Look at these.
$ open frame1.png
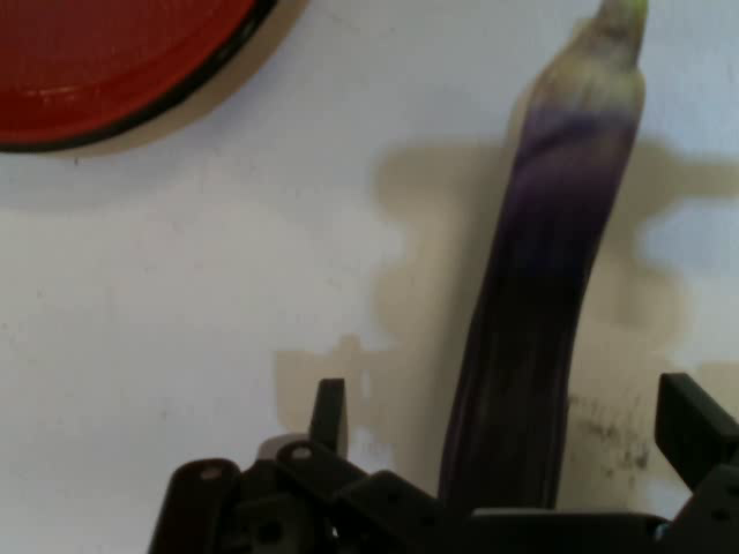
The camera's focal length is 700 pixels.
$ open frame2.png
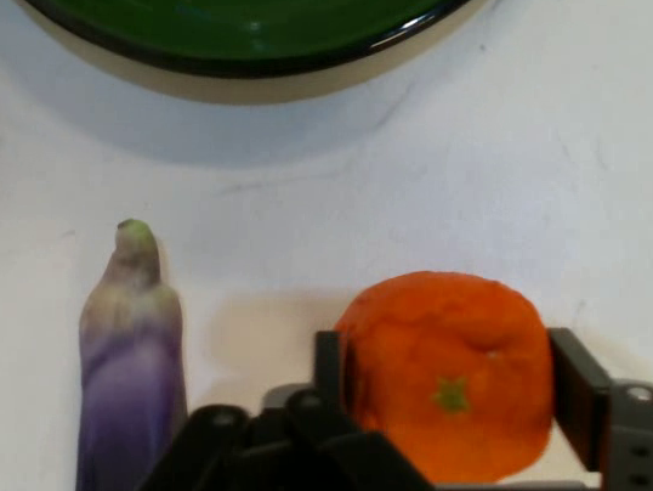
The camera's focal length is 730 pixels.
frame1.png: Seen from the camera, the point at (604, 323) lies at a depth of 225 mm.
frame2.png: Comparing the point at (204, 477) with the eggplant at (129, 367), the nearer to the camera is the point at (204, 477).
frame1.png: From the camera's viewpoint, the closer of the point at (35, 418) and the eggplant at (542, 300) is the eggplant at (542, 300).
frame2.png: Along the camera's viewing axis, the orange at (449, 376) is 162 mm out.
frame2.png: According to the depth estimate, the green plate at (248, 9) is 250 mm from the camera.
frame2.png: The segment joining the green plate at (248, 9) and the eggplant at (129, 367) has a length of 125 mm.
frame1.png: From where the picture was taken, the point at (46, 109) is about 253 mm away.
